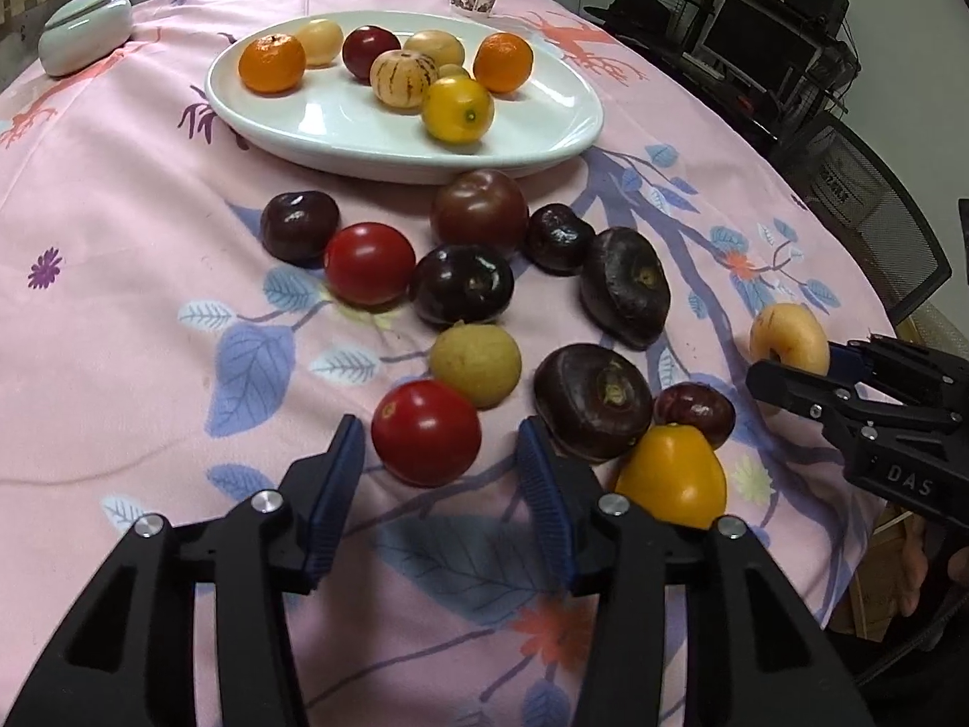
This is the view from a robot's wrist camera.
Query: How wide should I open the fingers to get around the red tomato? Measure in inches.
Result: About 1.2 inches, judging by the image.
